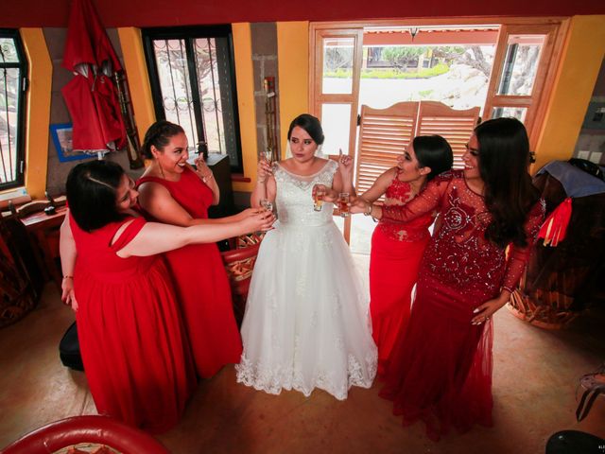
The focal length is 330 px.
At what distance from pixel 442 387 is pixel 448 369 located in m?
0.17

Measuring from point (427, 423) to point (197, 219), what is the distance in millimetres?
1846

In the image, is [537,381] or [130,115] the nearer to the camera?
[537,381]

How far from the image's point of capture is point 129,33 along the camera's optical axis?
357 cm

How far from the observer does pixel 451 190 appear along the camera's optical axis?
1636 mm

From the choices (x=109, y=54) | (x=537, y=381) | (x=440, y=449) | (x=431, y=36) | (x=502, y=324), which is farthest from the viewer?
(x=431, y=36)

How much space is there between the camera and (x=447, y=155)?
6.43 feet

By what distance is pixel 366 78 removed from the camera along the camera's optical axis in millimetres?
13188

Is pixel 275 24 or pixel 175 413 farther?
pixel 275 24

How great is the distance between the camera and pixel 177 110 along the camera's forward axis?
404 centimetres

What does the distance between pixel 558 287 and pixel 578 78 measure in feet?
6.13

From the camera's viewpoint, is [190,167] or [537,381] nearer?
[190,167]

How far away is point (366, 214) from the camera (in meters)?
2.01

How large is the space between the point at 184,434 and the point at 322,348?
0.99 meters

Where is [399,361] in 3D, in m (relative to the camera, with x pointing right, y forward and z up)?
(0.65, 2.23, -0.90)

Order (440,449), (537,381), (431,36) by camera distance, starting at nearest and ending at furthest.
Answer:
(440,449), (537,381), (431,36)

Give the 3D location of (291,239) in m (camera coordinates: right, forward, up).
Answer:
(-0.07, 2.13, -0.08)

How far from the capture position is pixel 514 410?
2184 millimetres

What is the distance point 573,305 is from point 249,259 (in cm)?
270

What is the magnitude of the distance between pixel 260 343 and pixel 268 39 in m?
2.93

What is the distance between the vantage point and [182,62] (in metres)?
3.80

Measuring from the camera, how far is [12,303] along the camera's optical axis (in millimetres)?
2945

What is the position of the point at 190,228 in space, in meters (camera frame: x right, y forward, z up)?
(-0.51, 1.51, -0.01)
